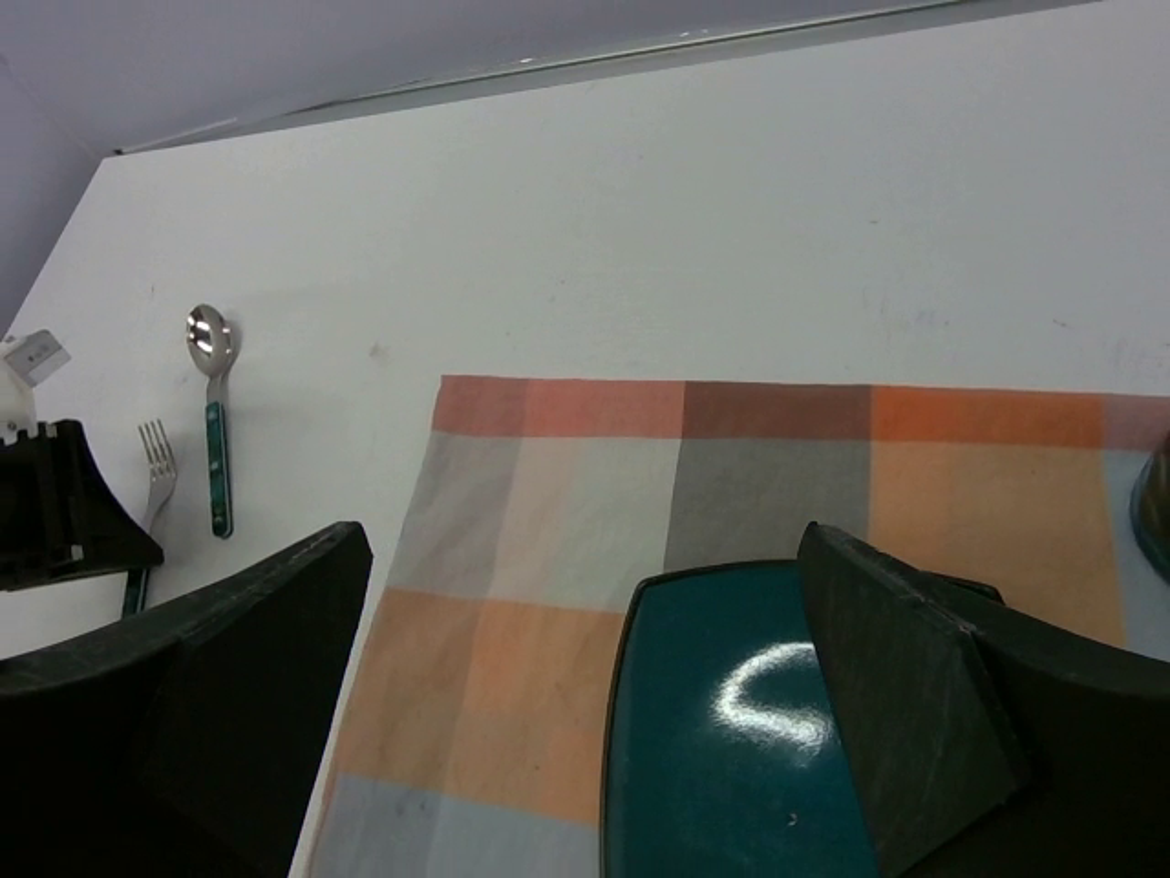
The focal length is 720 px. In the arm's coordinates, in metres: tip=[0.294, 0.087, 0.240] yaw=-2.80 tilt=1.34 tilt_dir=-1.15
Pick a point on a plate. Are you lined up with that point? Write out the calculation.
Plate: at (730, 750)
Where the gripper would land if it went straight down: (740, 685)
Error right in the picture: about -0.007 m
Error up in the picture: about -0.028 m
Picture right, in the arm's axes = (cos(yaw), sin(yaw)) = (cos(-2.80), sin(-2.80)) = (-0.942, -0.335)
Picture up, in the arm's axes = (-sin(yaw), cos(yaw)) = (0.335, -0.942)
Move = error right * picture right + error up * picture up = -0.007 * (-0.942, -0.335) + (-0.028) * (0.335, -0.942) = (-0.003, 0.029) m
Target = tip + move = (0.294, 0.087) + (-0.003, 0.029) = (0.291, 0.116) m
Distance to move = sqrt((-0.003)^2 + 0.029^2) = 0.029 m
Lined up (within 0.02 m)? 0.029 >= 0.02, so no
